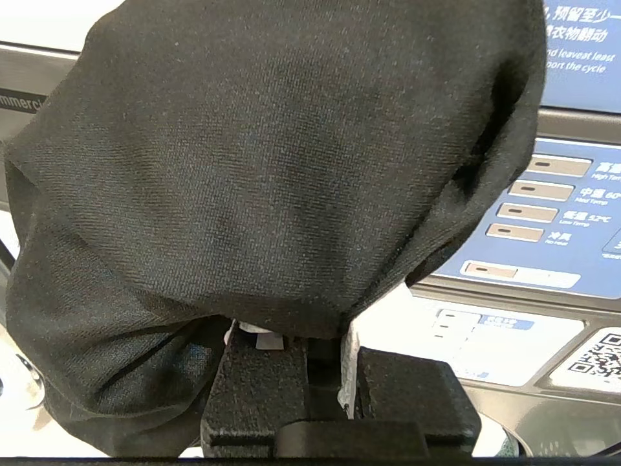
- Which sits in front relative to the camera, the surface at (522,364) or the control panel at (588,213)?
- The control panel at (588,213)
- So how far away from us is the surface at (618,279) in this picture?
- 25.1 cm
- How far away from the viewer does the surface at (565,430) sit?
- 43.1 cm
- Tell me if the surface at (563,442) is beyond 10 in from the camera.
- Yes
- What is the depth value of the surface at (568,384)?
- 35.6 cm
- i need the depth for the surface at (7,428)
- 98.6 cm
